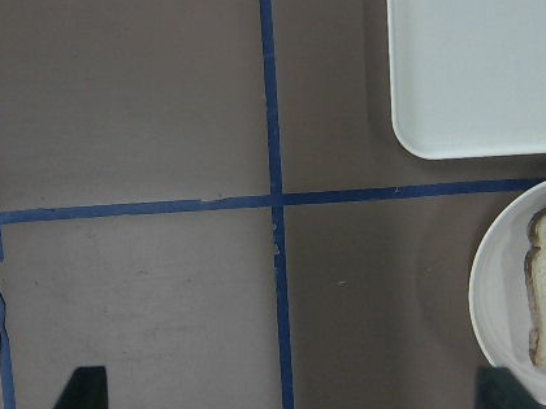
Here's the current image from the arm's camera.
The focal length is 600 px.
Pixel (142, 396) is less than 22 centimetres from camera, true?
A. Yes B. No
B
